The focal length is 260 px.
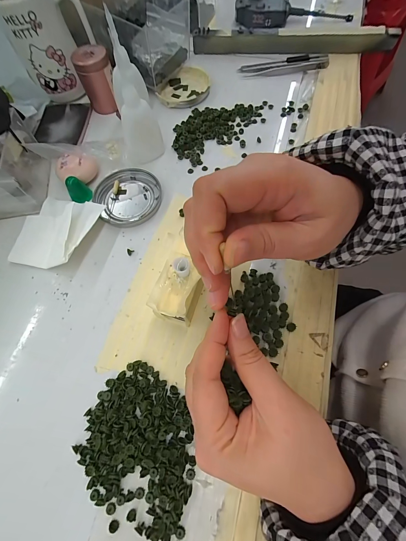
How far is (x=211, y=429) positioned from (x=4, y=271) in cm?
27.1

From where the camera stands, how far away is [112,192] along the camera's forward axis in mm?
309

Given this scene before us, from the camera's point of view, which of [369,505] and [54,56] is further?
[54,56]

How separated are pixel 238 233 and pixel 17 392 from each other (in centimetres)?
24.4

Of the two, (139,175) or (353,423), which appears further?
(139,175)

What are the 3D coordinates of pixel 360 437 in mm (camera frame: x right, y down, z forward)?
(104, 110, 170)

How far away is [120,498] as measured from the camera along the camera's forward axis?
193 mm

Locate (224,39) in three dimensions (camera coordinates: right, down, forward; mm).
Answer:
(32, -351, 391)

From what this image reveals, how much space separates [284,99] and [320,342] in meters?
0.327

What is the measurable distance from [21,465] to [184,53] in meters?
0.525

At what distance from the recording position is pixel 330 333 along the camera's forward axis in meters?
0.232

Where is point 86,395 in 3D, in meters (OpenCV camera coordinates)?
(-0.101, 0.109, 0.224)

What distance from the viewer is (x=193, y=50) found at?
0.416m

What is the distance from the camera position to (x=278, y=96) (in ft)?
1.188

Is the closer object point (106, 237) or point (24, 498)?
point (24, 498)

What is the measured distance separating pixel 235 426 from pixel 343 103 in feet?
1.287

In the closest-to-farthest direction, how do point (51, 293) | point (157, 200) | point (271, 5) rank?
1. point (51, 293)
2. point (157, 200)
3. point (271, 5)

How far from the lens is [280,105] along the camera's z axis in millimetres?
354

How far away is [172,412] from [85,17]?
47.4 cm

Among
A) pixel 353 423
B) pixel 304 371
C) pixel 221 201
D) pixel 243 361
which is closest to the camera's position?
pixel 221 201

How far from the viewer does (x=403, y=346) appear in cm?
21.1

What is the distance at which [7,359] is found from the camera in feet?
0.794

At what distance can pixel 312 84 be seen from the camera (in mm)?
369
